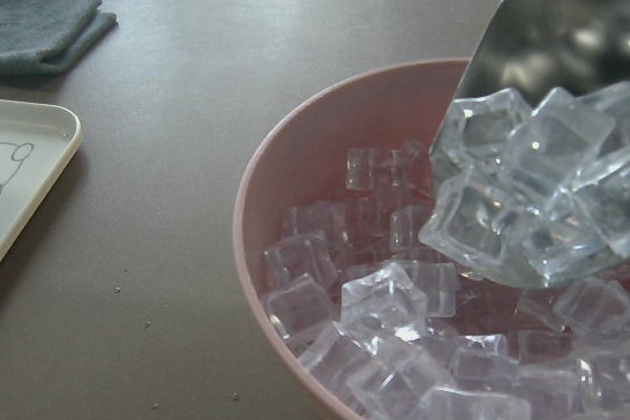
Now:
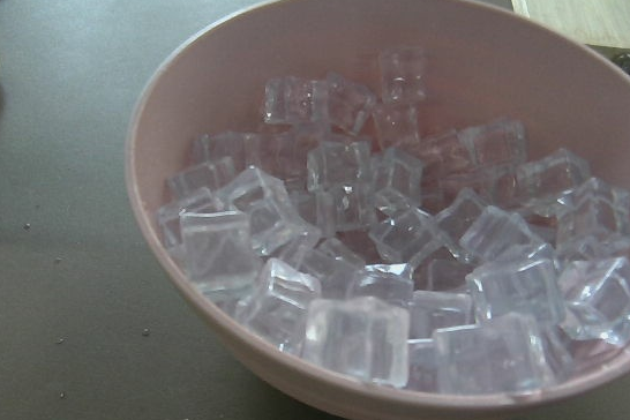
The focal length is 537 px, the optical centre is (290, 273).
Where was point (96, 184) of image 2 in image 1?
[179, 246]
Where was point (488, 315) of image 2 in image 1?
[599, 395]
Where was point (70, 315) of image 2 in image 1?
[163, 379]
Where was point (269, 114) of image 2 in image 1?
[351, 181]
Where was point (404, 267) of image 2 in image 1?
[499, 338]
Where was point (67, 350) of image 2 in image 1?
[162, 415]
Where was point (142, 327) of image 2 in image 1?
[232, 391]
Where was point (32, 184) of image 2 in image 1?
[119, 248]
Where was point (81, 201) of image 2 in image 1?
[166, 264]
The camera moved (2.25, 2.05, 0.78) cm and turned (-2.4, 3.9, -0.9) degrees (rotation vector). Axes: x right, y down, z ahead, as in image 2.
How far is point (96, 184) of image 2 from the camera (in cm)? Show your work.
Match in image 1: (179, 246)
Lens distortion: small
Corrected for the turn = (179, 246) rotated by (2.4, -3.9, 0.9) degrees = (140, 221)
Shift in x = 140 − 96 = 44 px
Pixels from centre = 140 − 290 = -150 px
Depth = (focal length × move right − pixels from centre × move ahead) ÷ shift = (537 × 2.25 − (-150) × 0.78) ÷ 44 = (1208.25 − (-117)) ÷ 44 = 1325.25 ÷ 44 = 30.1 cm
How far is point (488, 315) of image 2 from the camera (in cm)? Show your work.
Match in image 1: (599, 395)
Lens distortion: small
Corrected for the turn = (599, 395) rotated by (2.4, -3.9, 0.9) degrees = (548, 372)
Shift in x = 548 − 488 = 60 px
Pixels from centre = 548 − 290 = 258 px
Depth = (focal length × move right − pixels from centre × move ahead) ÷ shift = (537 × 2.25 − 258 × 0.78) ÷ 60 = (1208.25 − 201.24) ÷ 60 = 1007.01 ÷ 60 = 16.8 cm
